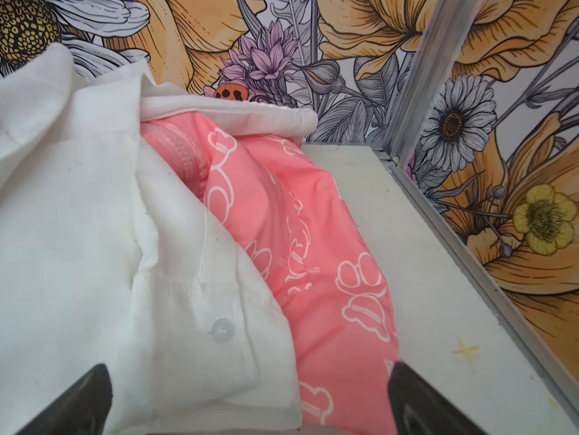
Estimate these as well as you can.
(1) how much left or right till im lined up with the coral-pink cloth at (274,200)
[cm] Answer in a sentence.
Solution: The lateral offset of the coral-pink cloth at (274,200) from the gripper fingertips is 2.1 cm to the right.
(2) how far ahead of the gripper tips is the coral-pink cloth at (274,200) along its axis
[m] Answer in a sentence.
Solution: The forward offset of the coral-pink cloth at (274,200) from the gripper's fingertips along the gripper's pointing direction is 0.124 m.
